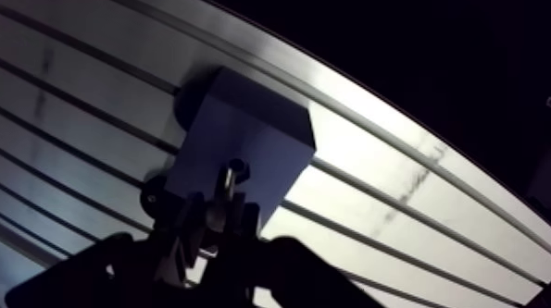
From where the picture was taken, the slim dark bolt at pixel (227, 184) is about 0.193 m away.
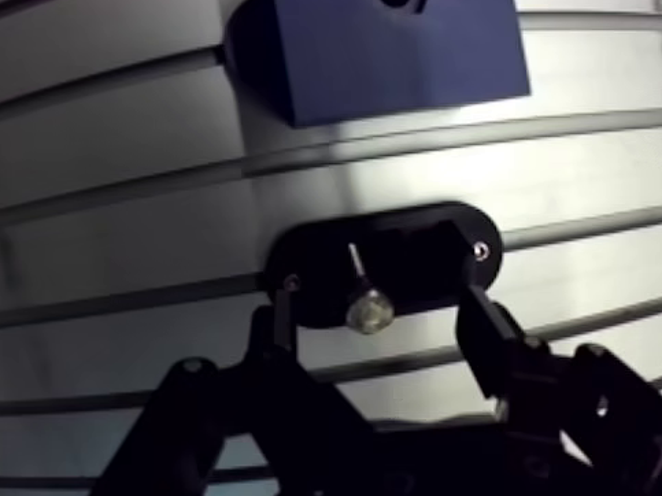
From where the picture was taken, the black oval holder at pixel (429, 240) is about 0.219 m away.
